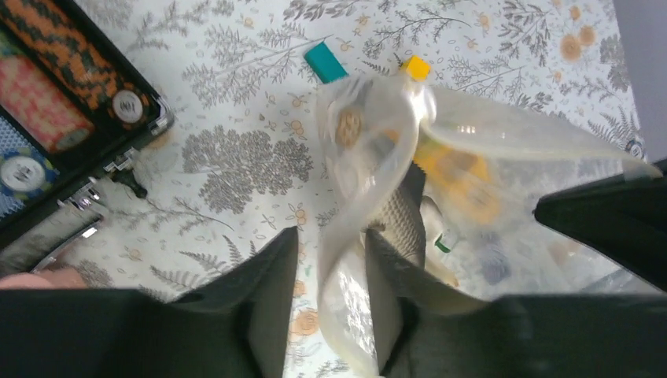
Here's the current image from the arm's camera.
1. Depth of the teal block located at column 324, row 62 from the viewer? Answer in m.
Around 0.368 m
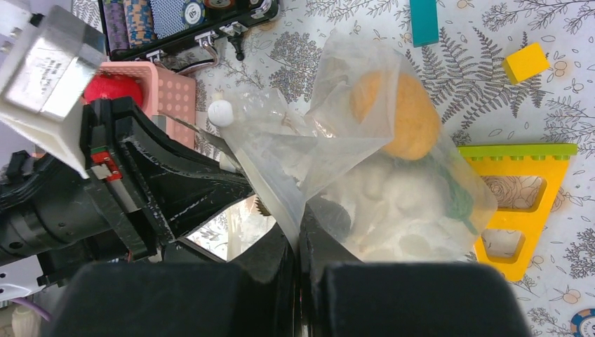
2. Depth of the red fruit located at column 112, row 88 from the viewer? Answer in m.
Around 0.437 m
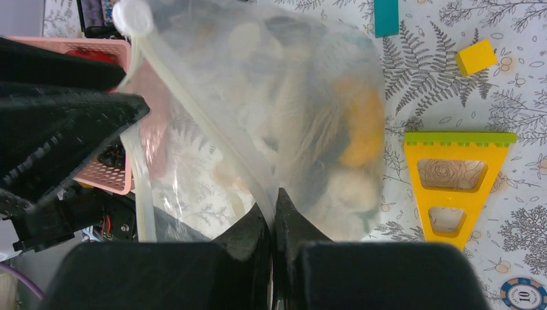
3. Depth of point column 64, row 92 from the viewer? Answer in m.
Around 0.140 m
